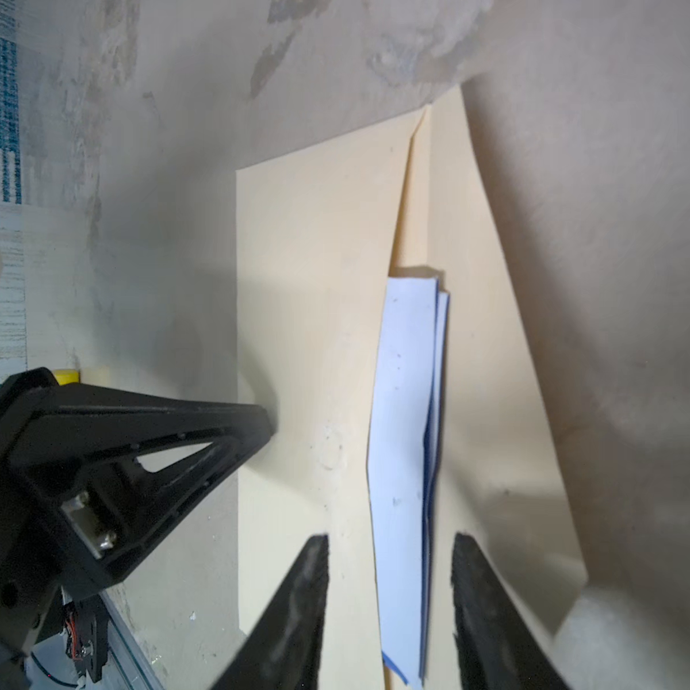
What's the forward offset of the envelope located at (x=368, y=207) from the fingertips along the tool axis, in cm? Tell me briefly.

8.1 cm from the fingertips.

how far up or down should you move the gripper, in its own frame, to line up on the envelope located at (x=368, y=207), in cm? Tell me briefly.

About 6.5 cm up.

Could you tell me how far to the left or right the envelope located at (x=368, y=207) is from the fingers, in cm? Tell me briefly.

Approximately 0.6 cm to the left.

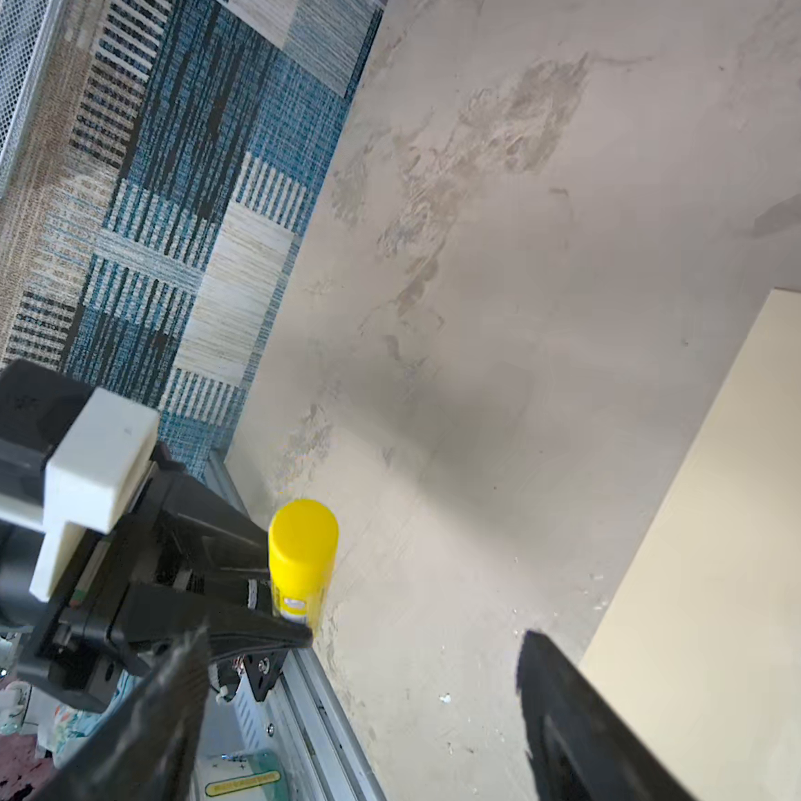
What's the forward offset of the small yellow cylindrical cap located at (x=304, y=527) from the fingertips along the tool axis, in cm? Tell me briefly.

6.9 cm from the fingertips.

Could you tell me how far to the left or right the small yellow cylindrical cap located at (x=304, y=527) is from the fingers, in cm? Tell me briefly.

Approximately 2.0 cm to the left.

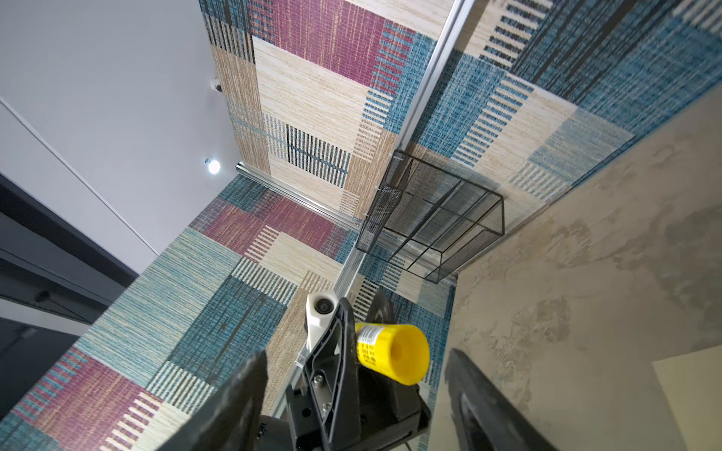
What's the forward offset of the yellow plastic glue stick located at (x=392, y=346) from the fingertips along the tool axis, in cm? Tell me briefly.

2.5 cm from the fingertips.

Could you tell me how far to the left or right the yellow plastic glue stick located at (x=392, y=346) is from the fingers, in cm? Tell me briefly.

Approximately 1.9 cm to the right.

